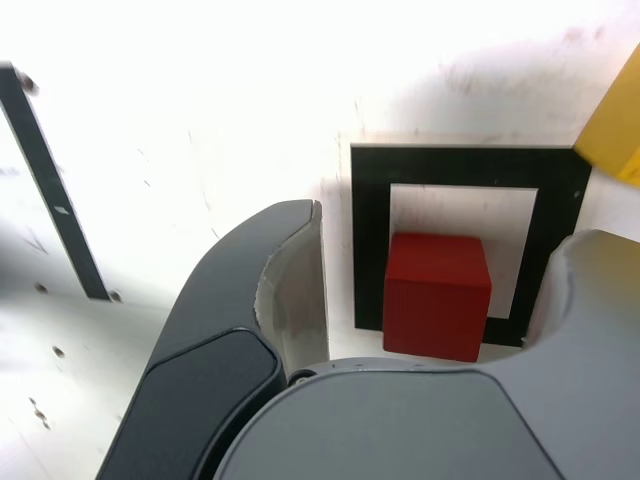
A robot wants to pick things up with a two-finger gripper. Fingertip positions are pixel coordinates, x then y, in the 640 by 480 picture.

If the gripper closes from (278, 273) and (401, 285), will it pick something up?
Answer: No

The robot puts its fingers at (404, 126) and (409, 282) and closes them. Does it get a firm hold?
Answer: No

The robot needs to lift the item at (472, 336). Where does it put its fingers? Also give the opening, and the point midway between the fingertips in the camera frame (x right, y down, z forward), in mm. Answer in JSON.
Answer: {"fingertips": [[365, 271], [504, 284]], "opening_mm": 63, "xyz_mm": [55, 17, 184]}

